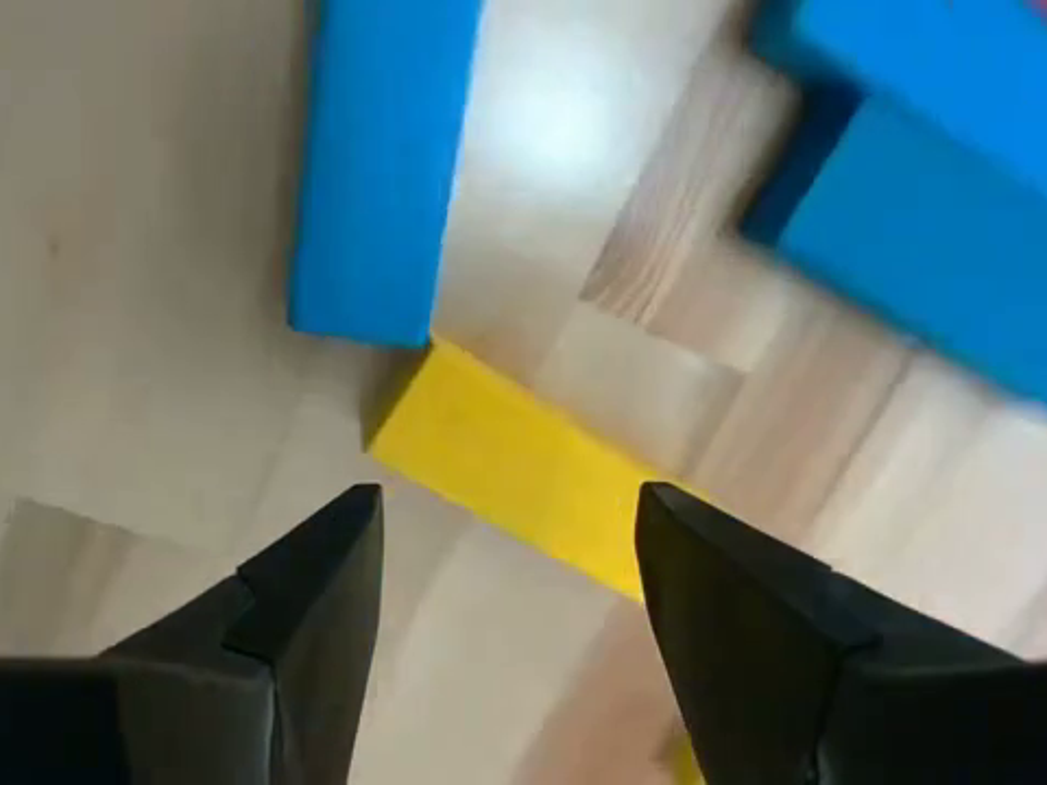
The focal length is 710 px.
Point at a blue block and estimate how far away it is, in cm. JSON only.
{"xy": [380, 162], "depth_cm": 11.4}
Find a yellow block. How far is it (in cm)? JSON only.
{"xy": [504, 465], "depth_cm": 13.6}
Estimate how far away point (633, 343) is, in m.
0.146
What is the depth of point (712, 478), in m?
0.160
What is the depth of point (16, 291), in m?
0.126
